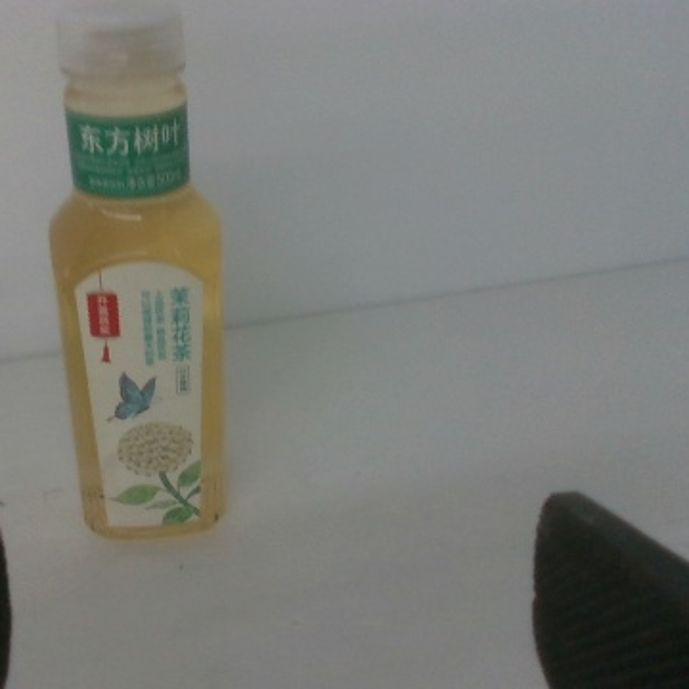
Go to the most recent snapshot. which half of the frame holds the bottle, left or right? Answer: Left.
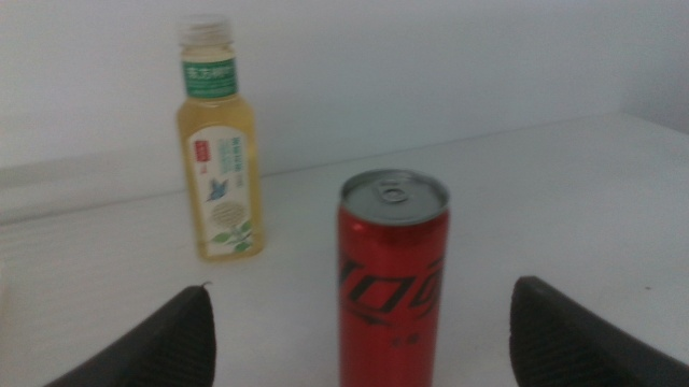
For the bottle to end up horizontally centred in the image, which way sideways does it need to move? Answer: Right.
